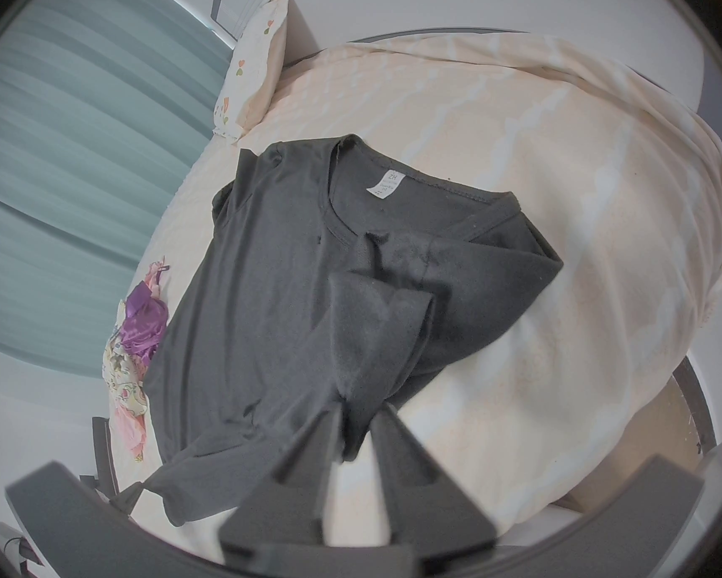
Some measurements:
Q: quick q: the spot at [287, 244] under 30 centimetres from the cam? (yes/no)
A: Yes
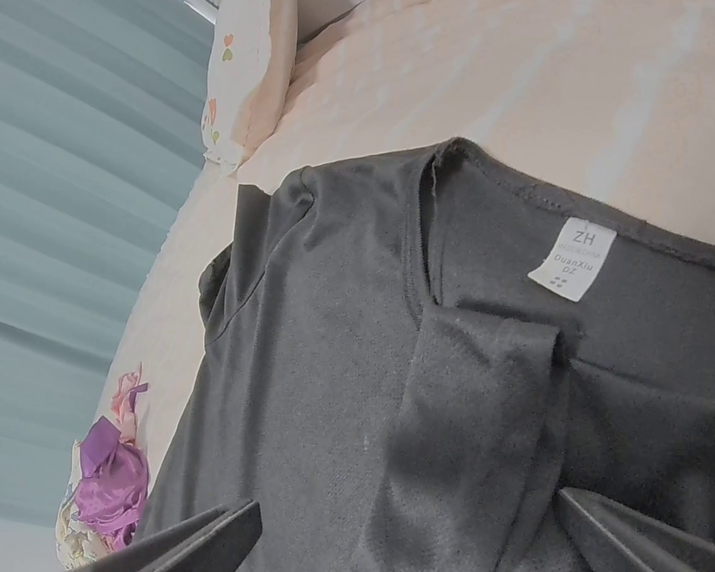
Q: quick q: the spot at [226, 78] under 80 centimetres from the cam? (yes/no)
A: Yes
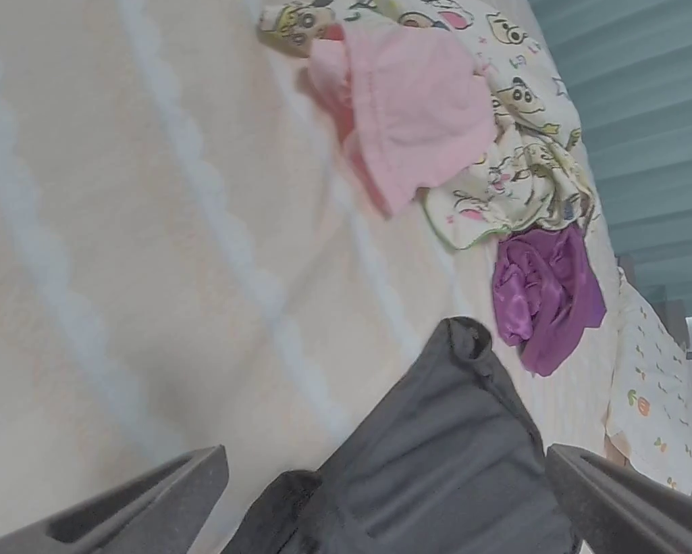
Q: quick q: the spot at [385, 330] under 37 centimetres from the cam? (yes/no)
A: Yes
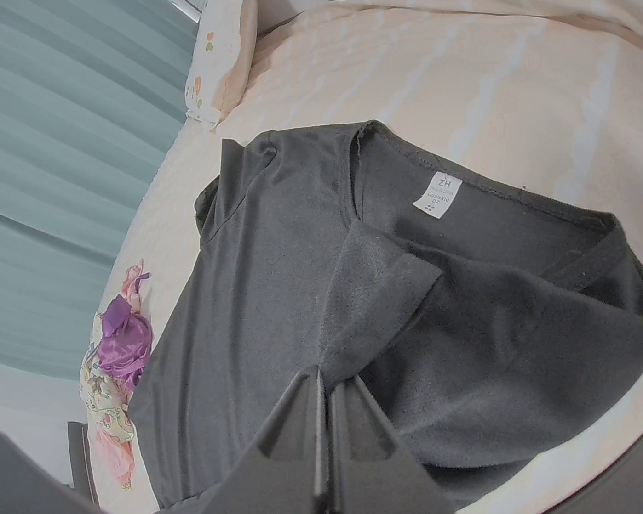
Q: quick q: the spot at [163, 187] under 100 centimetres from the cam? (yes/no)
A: Yes
